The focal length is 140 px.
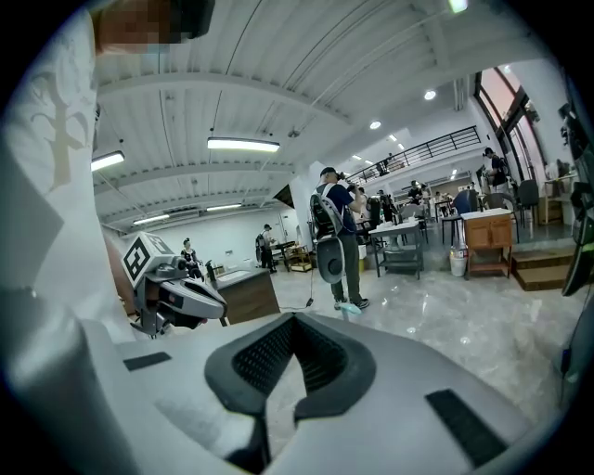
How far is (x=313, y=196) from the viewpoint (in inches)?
52.27

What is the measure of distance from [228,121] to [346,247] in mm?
2422

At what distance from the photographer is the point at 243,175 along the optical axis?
3.413m

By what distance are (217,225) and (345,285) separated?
4486 mm

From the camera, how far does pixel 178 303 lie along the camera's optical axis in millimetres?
161

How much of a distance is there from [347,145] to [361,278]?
14.835 ft

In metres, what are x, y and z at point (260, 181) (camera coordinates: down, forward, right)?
(-1.919, 3.997, -1.070)

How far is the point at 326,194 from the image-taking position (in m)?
1.311

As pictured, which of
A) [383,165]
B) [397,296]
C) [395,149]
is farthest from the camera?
[383,165]

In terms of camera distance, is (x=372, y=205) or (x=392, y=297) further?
(x=372, y=205)

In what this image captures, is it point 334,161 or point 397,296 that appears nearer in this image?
point 397,296

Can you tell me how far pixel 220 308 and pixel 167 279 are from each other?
0.347 feet

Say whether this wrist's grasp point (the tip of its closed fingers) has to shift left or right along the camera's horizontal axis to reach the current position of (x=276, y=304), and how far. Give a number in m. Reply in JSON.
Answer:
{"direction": "left", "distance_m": 0.171}

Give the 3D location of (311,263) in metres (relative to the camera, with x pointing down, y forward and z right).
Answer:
(0.503, 3.736, 0.425)

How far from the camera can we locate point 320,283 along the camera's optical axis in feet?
8.386

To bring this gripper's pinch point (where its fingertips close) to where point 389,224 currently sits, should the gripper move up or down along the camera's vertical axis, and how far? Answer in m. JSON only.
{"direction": "up", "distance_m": 0.386}

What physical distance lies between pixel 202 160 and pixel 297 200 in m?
2.552

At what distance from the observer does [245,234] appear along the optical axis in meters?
4.972

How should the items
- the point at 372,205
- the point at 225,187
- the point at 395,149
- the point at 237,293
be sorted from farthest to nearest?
the point at 395,149 > the point at 225,187 > the point at 372,205 > the point at 237,293

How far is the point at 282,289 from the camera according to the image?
2.717 metres

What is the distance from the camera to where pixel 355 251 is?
136.9 cm

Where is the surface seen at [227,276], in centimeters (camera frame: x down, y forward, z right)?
(31.7, 131.4, -67.8)

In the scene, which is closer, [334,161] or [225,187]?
[225,187]

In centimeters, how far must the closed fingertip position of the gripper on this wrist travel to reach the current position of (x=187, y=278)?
23.0

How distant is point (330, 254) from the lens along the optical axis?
1.407 meters

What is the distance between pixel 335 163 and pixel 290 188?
265.0 cm

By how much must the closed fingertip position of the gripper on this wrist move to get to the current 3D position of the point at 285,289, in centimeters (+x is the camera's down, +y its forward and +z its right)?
(84.1, 257.2, -19.1)
